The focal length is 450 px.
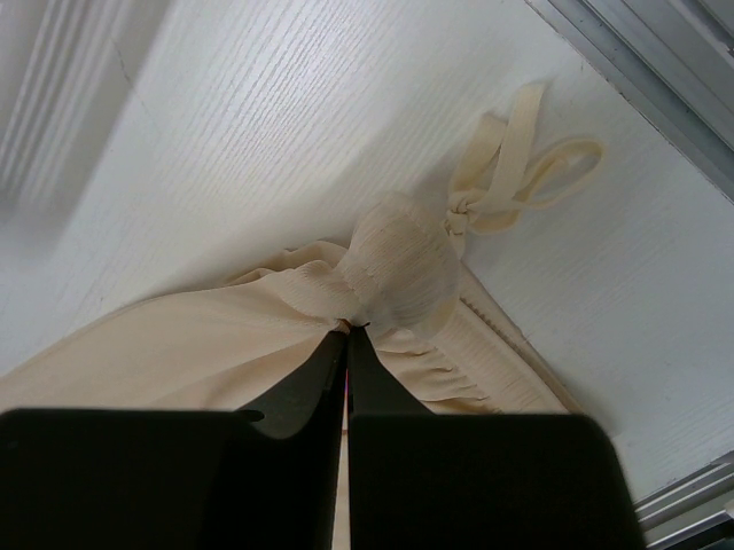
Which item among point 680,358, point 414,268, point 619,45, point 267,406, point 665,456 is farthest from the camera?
point 665,456

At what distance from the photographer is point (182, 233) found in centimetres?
26.9

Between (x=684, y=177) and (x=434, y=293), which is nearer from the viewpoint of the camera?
(x=434, y=293)

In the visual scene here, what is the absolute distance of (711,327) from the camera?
24.8cm

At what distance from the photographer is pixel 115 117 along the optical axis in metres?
0.24

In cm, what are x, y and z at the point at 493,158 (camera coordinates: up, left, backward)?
(6.1, -6.2, -22.1)

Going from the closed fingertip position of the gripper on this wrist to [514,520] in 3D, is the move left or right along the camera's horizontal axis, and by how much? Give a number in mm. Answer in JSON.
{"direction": "right", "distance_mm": 16}

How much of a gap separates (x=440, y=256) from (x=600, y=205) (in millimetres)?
118

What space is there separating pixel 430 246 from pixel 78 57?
0.21 metres

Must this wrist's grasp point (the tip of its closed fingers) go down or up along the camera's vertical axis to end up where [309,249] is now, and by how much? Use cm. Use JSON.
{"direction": "up", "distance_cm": 3.5}

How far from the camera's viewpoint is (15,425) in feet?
0.11

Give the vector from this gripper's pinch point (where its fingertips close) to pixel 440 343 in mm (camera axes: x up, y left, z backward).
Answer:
(-20, -50, -117)

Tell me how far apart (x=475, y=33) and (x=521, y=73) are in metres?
0.03

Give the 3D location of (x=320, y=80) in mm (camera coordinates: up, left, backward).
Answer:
(100, 23, -222)

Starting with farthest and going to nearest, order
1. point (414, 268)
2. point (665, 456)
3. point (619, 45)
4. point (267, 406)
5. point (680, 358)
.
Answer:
point (665, 456)
point (680, 358)
point (619, 45)
point (414, 268)
point (267, 406)

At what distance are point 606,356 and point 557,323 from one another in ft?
0.12

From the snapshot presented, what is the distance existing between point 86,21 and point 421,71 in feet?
0.56

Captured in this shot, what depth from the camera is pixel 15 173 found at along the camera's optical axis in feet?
0.88

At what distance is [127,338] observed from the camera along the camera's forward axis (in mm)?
299

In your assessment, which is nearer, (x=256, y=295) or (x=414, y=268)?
(x=414, y=268)

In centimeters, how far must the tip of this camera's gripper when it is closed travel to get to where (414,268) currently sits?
3.3

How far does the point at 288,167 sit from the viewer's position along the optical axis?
0.24 meters

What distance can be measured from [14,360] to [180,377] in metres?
0.14

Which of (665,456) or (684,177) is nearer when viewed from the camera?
(684,177)

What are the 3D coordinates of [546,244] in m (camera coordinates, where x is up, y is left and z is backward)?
(0.020, -0.096, -0.241)

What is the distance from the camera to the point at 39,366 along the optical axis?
1.085ft

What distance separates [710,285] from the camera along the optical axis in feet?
0.78
